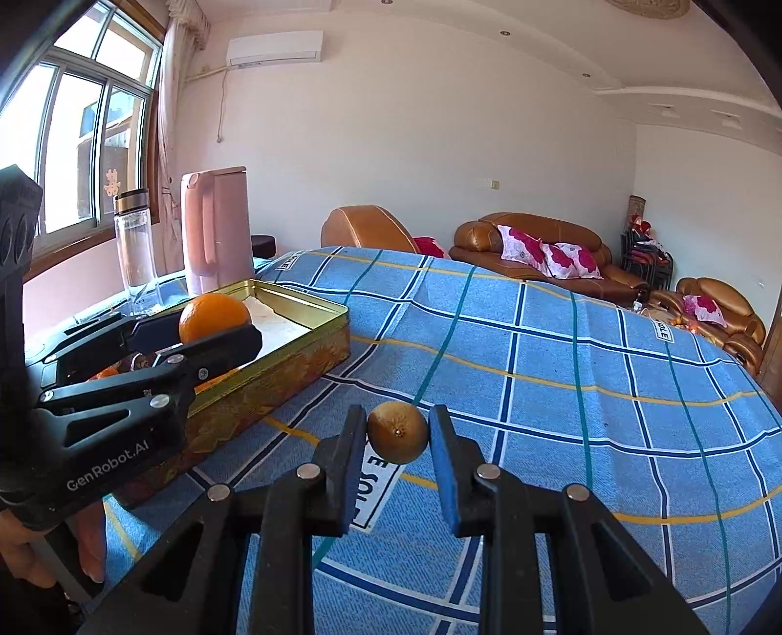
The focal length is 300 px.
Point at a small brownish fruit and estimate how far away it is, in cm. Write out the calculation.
Pixel: (397, 431)
Edges: (379, 405), (415, 458)
Size in the image = √((415 − 379)² + (458 − 405)²) = 64 px
Actual size ≈ 2.6 cm
Distance = focal length × actual size ÷ size in the image = 300 × 2.6 ÷ 64 = 12.2 cm
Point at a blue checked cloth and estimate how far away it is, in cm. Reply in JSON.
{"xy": [566, 387], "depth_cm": 27.2}
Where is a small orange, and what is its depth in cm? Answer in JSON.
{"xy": [210, 314], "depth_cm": 12.4}
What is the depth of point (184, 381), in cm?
9.2
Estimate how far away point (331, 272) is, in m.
0.46
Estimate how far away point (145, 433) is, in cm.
6.1
